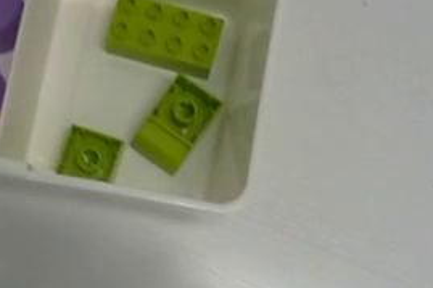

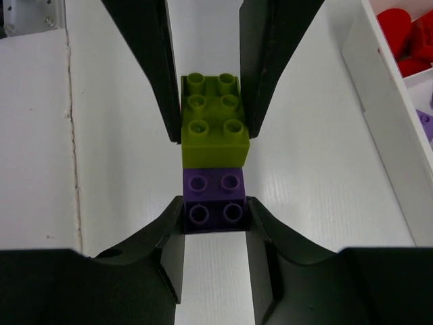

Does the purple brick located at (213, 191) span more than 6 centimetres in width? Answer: no
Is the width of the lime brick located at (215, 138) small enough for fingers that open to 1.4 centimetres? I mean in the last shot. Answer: no
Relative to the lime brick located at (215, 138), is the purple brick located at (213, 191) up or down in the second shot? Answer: down
